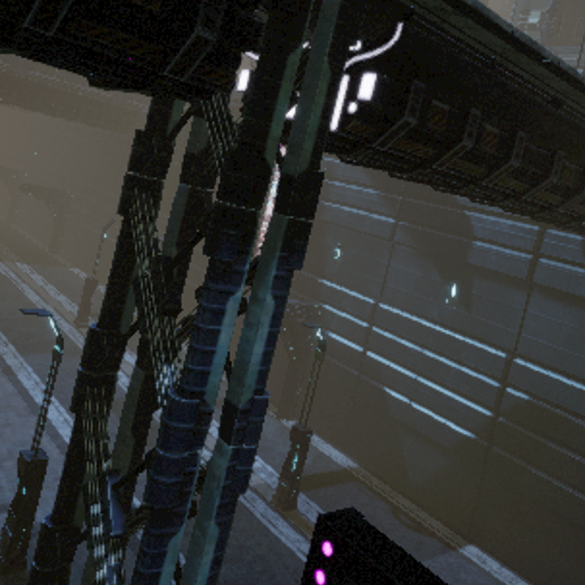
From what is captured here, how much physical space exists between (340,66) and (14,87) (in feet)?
114

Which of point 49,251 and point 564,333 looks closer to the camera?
point 564,333

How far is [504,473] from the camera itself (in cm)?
1898

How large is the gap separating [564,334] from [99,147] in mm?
37558

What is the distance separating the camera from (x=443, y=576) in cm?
1788

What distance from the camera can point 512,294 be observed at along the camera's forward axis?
758 inches

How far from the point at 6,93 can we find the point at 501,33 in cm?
3610

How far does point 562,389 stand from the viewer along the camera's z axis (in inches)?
695

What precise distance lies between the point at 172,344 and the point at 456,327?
14.5 metres

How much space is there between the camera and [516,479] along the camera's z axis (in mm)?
18687

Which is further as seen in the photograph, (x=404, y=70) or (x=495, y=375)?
(x=495, y=375)

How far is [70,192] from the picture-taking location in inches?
1903

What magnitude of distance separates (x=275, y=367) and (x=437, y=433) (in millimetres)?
9244

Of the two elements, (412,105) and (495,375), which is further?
(495,375)

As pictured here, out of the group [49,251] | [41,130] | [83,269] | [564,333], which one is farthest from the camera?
[41,130]

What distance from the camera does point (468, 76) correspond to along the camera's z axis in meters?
8.17

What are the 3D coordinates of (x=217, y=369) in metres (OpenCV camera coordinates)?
(-0.87, 0.88, 7.77)

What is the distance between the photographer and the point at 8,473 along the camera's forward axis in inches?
726

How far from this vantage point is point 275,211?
7.93 m

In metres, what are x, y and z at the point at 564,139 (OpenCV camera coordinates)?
(4.86, -2.73, 10.32)

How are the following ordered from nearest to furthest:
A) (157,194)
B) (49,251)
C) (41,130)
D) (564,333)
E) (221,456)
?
(221,456), (157,194), (564,333), (49,251), (41,130)

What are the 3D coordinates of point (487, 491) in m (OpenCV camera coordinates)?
(6.15, 6.06, 19.67)

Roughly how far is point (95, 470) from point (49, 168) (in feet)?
162
